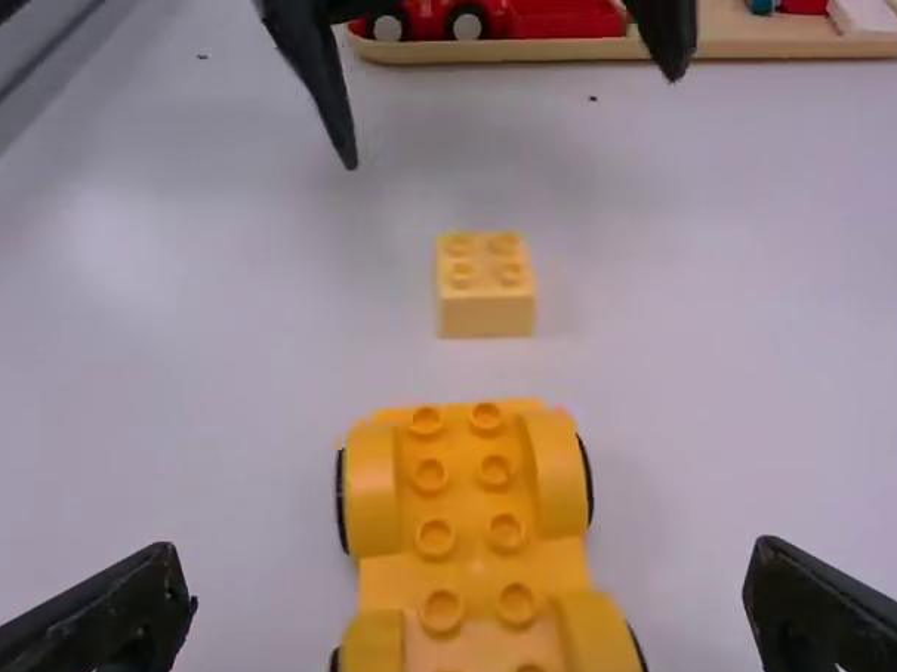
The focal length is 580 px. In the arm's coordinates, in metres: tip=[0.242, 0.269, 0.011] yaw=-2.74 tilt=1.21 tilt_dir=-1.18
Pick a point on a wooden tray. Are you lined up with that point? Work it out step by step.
Wooden tray: pixel (734, 33)
Where the gripper would land if lowered vertically: (463, 636)
Gap right in the image ≈ 0.183 m
Gap up in the image ≈ 0.385 m
Image right, in the arm's axes = (cos(yaw), sin(yaw)) = (cos(-2.74), sin(-2.74)) = (-0.920, -0.391)
Image up, in the arm's axes = (-sin(yaw), cos(yaw)) = (0.391, -0.920)
Move = gap right · image right + gap up · image up = 0.183 · (-0.920, -0.391) + 0.385 · (0.391, -0.920) = (-0.018, -0.426) m
Target = tip + move = (0.242, 0.269) + (-0.018, -0.426) = (0.224, -0.157) m
Distance to move = √((-0.018)² + (-0.426)²) = 0.426 m
Lined up (within 0.02 m)? 0.426 ≥ 0.02, so no
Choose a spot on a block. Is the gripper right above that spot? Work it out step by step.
Block: pixel (484, 280)
Where the gripper would land if lowered vertically: (463, 636)
Gap right in the image ≈ 0.007 m
Gap up in the image ≈ 0.111 m
Image right, in the arm's axes = (cos(yaw), sin(yaw)) = (cos(-2.74), sin(-2.74)) = (-0.920, -0.391)
Image up, in the arm's axes = (-sin(yaw), cos(yaw)) = (0.391, -0.920)
Move = gap right · image right + gap up · image up = 0.007 · (-0.920, -0.391) + 0.111 · (0.391, -0.920) = (0.037, -0.105) m
Target = tip + move = (0.242, 0.269) + (0.037, -0.105) = (0.279, 0.164) m
Distance to move = √(0.037² + (-0.105)²) = 0.111 m
Lined up (within 0.02 m)? 0.111 ≥ 0.02, so no
